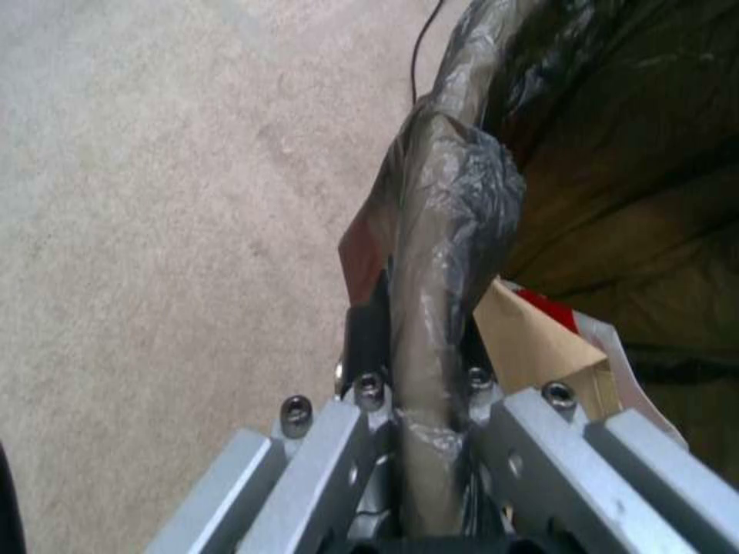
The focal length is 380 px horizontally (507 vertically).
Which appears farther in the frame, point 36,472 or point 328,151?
point 328,151

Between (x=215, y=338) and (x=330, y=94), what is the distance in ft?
1.236

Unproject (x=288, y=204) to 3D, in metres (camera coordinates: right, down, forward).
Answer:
(-0.117, -0.084, 0.558)

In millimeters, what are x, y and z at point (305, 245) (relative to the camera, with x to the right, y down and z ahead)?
(-87, -35, 524)

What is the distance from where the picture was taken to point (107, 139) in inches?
25.31

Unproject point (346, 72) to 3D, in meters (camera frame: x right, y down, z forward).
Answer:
(-0.038, -0.284, 0.688)

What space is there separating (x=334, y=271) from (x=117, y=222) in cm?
34.0

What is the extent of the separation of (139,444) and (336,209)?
1.076ft

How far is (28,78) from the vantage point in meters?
0.732

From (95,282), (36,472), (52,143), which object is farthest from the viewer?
(52,143)

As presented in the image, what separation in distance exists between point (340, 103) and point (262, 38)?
233 millimetres

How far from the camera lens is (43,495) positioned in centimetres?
40.0

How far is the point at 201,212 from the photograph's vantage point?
559 mm

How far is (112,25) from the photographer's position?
796 millimetres

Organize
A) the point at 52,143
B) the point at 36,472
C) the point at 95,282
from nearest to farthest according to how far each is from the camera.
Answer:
the point at 36,472
the point at 95,282
the point at 52,143

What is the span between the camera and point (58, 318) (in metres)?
0.492

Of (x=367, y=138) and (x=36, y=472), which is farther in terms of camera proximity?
(x=367, y=138)

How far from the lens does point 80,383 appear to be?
45.3cm

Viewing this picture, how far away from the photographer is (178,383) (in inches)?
17.64

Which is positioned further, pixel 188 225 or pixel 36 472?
pixel 188 225

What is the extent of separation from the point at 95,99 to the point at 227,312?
478 millimetres

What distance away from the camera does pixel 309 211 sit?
549 mm

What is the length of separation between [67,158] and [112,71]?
18.1 centimetres
